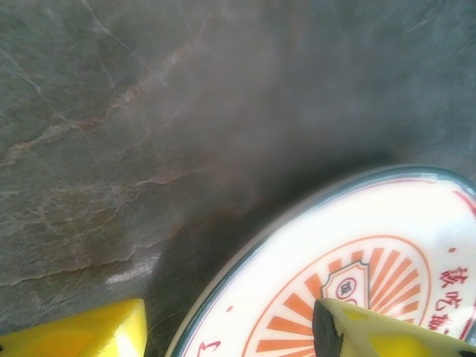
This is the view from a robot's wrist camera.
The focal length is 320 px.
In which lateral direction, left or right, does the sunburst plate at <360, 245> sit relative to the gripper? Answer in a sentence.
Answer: Relative to the end effector, the sunburst plate at <360, 245> falls on the right.
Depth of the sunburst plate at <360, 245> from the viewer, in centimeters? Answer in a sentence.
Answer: The distance from the camera to the sunburst plate at <360, 245> is 13.3 centimeters.
